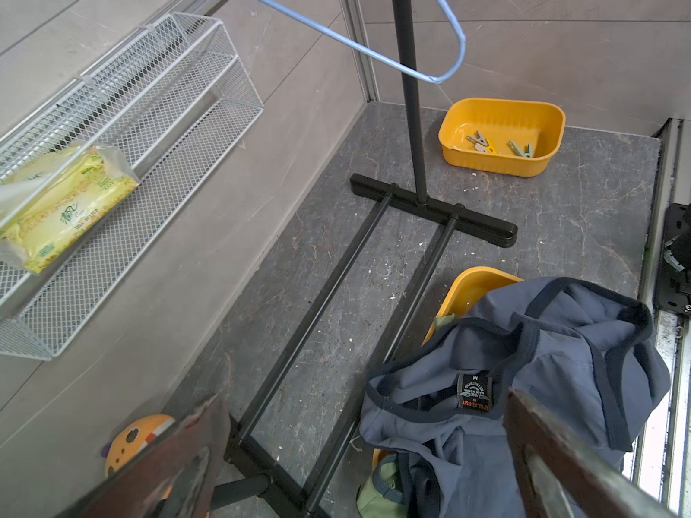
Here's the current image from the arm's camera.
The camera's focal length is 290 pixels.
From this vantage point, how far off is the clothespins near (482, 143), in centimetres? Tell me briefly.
From the lens, the clothespins near (482, 143) is about 66.6 cm away.
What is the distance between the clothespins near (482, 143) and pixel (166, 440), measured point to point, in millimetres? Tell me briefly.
The distance separating the clothespins near (482, 143) and pixel (166, 440) is roughly 759 mm.
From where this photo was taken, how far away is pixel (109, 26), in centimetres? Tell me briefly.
The depth of pixel (109, 26) is 40.5 cm.
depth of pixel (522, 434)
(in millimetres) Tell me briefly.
Measured from the camera, pixel (522, 434) is 82 mm away.
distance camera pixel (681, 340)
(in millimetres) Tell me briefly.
From the viewpoint of this photo, pixel (681, 340) is 410 mm away.
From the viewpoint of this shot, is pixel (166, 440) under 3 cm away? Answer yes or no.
no
